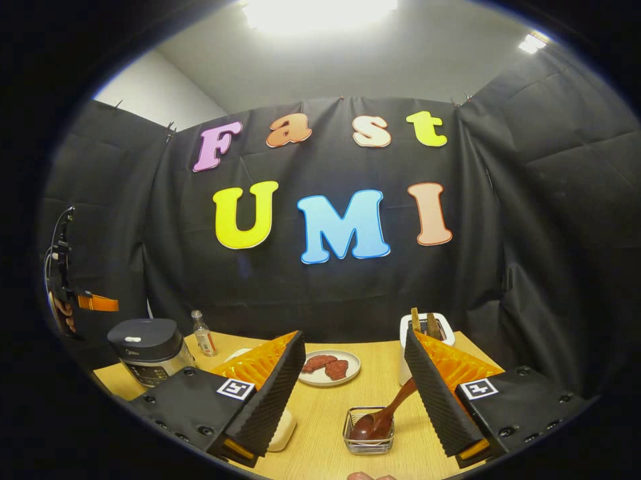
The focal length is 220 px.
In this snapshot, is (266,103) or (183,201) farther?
(266,103)

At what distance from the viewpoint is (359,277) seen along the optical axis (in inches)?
32.11

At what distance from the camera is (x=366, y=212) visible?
837 millimetres

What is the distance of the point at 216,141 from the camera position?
37.31 inches

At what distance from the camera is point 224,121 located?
0.975 metres

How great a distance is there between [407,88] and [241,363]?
2349mm

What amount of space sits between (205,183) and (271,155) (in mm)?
369

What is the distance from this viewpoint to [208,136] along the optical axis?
956mm

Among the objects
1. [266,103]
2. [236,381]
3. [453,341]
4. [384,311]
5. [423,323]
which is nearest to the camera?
[236,381]

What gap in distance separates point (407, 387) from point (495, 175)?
986 millimetres

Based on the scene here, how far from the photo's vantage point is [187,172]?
0.940m

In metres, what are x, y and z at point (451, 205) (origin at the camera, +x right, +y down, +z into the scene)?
(0.559, -0.176, 0.792)

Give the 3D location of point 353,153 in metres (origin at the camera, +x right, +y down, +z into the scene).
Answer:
(0.134, -0.443, 0.876)

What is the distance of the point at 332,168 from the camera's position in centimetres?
87.6

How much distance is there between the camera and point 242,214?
89.1 cm

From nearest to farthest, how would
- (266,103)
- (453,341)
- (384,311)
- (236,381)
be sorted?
(236,381)
(453,341)
(384,311)
(266,103)

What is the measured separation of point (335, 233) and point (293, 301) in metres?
0.357

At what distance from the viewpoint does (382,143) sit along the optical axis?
86.9 centimetres

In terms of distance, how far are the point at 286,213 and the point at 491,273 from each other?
0.926 meters

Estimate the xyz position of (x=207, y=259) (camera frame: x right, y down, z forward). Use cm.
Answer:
(-52.4, 9.7, 88.5)

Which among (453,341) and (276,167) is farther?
(276,167)

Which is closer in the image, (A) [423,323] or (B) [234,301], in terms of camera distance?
(A) [423,323]

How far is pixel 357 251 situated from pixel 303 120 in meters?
0.791
